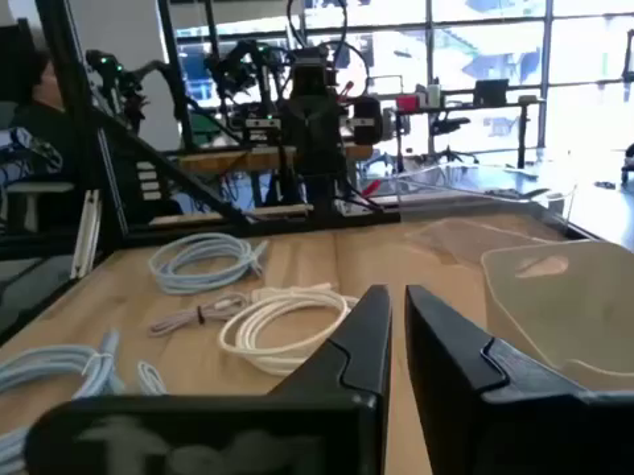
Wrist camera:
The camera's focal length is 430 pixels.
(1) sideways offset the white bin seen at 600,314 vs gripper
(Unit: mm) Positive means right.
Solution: 222
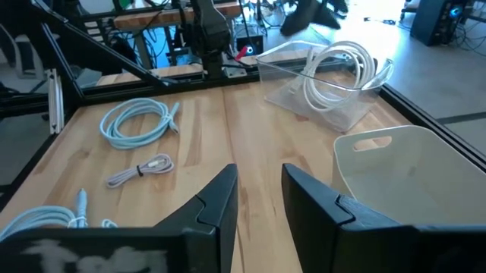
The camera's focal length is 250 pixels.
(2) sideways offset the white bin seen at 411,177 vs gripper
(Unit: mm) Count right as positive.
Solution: 238
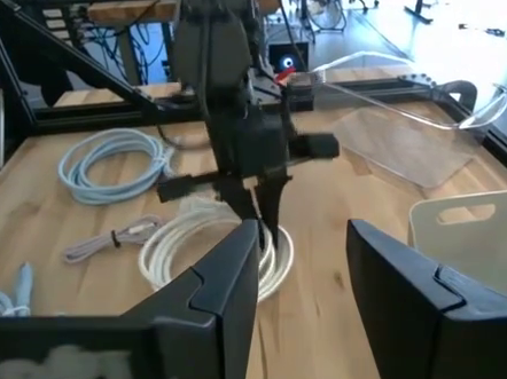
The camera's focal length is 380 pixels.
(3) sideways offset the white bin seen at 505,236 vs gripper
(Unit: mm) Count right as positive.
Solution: 215
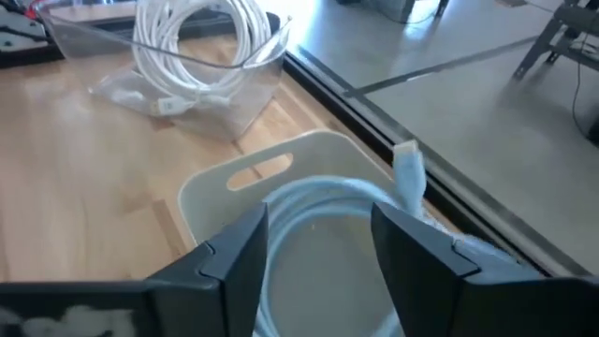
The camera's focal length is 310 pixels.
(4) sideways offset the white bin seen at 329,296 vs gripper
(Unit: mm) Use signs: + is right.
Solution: 14
